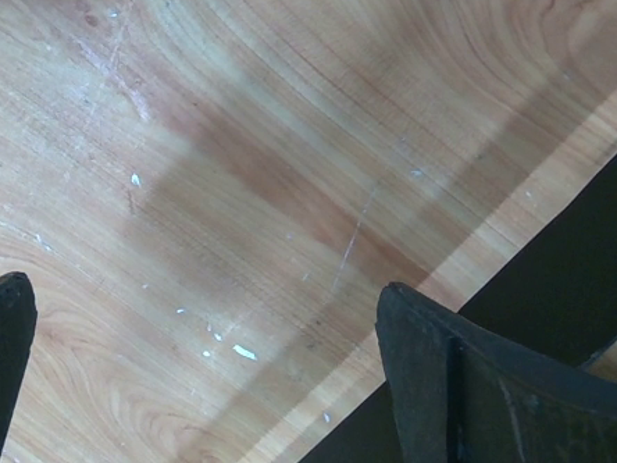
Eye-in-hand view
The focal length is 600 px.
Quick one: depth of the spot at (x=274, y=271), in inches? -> 7.8
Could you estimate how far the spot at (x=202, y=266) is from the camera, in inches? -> 7.8
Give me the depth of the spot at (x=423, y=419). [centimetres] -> 11.8
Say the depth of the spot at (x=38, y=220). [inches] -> 7.5
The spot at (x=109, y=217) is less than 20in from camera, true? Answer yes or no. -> yes
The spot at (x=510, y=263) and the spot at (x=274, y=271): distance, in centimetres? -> 7.6
